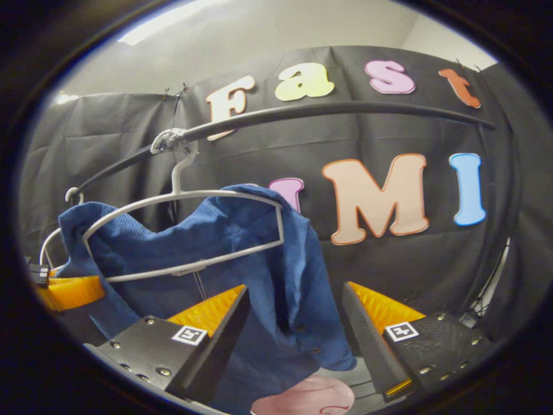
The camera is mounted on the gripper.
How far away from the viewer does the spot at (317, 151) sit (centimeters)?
About 57 cm.
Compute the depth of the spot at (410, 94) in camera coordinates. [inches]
About 16 in.
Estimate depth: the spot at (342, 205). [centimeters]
About 56 cm.
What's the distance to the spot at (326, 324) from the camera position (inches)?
About 12 in.
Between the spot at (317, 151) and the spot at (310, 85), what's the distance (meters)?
About 0.33 m.
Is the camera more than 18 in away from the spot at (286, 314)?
No.
